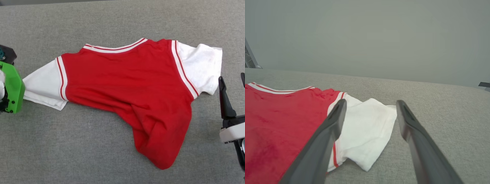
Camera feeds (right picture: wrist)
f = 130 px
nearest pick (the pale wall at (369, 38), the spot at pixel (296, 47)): The pale wall at (369, 38).
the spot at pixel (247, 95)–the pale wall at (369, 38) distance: 420 mm.
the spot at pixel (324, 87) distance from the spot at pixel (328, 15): 331 mm.
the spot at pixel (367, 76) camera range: 596 mm.
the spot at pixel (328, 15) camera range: 478 mm.
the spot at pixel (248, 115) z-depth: 216 mm.
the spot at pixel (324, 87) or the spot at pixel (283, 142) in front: The spot at pixel (283, 142).
